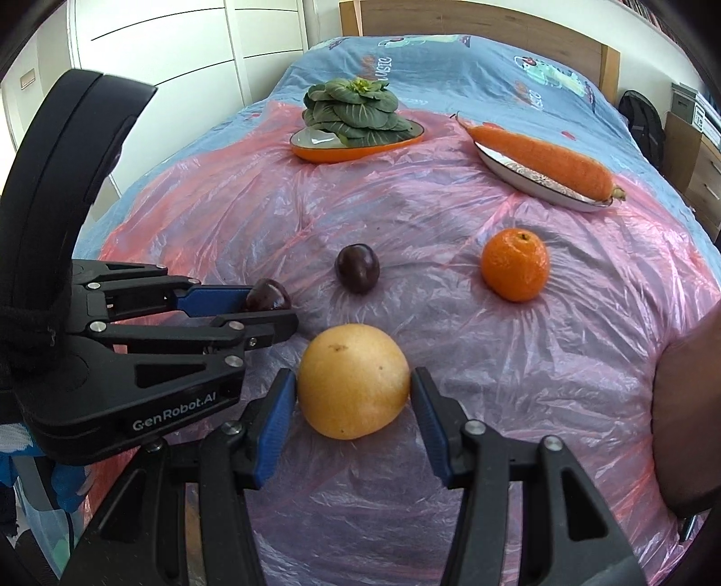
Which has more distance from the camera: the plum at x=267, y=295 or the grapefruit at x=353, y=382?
the plum

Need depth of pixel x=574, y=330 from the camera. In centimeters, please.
12.2 centimeters

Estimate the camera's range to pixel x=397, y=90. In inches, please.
22.5 inches

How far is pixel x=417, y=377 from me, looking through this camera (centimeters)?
10.6 centimeters

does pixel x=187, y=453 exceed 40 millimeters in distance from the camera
yes

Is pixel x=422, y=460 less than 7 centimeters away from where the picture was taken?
no

